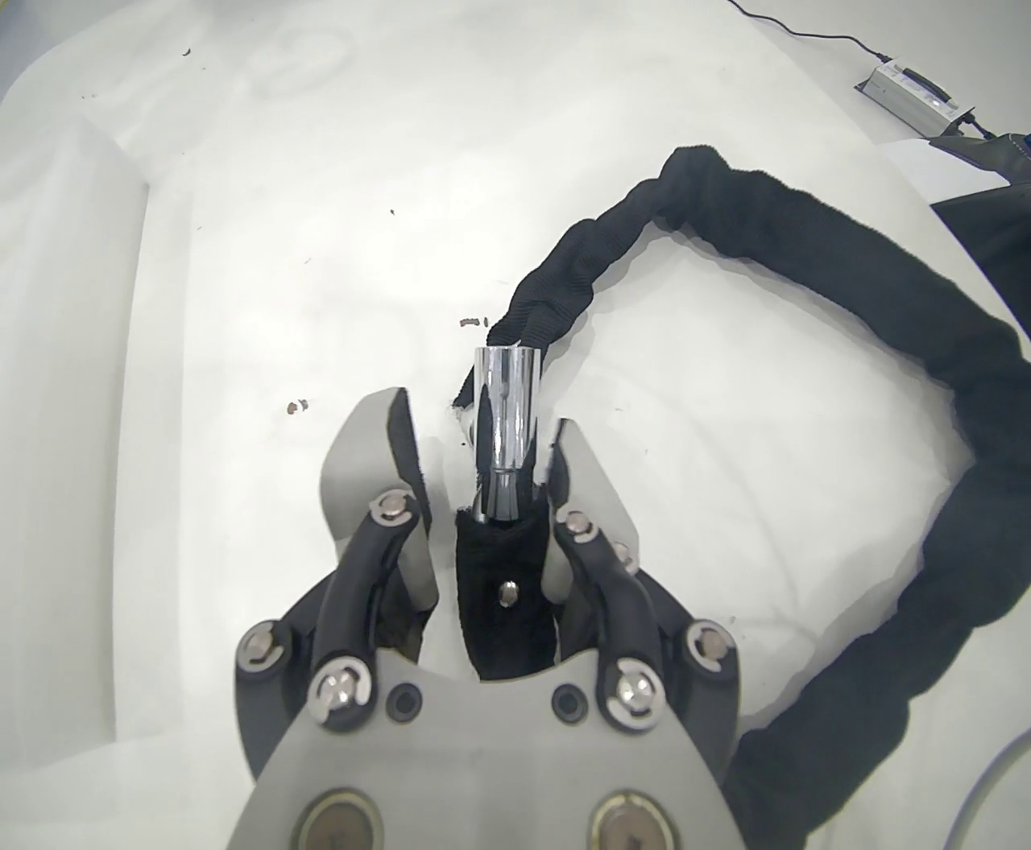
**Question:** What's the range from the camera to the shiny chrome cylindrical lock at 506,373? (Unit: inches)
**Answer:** 4 in

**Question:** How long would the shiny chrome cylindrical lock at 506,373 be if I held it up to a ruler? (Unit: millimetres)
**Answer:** 50 mm

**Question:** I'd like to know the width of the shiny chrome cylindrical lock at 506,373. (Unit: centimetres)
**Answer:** 2 cm

